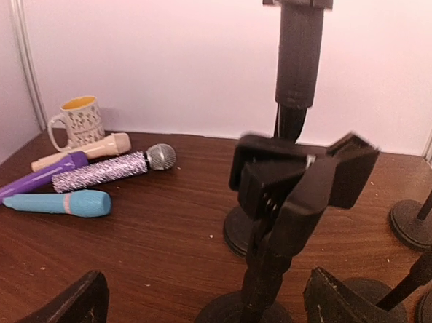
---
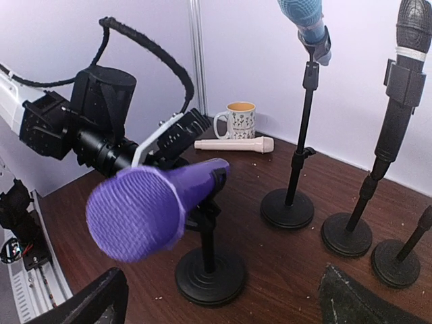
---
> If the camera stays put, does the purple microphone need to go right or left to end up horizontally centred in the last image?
Right
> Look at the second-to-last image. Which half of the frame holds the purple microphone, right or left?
Left
